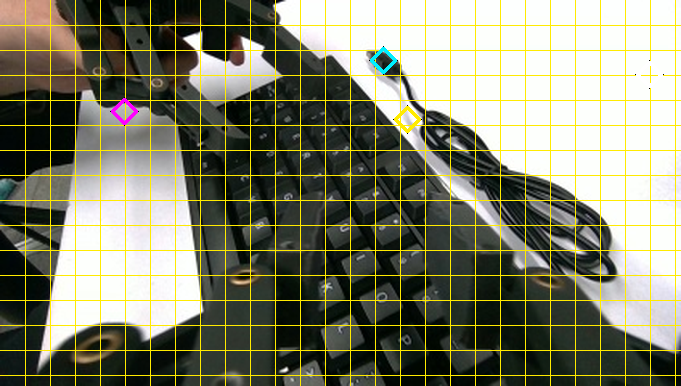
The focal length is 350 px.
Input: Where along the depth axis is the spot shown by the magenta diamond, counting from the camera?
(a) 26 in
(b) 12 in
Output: (b)
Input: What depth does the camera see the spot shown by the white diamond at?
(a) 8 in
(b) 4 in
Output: (a)
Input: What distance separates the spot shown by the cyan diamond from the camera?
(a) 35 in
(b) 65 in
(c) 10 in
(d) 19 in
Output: (c)
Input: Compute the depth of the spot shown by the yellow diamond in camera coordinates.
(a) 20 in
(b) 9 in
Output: (b)
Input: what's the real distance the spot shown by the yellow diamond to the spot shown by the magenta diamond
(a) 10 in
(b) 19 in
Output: (a)
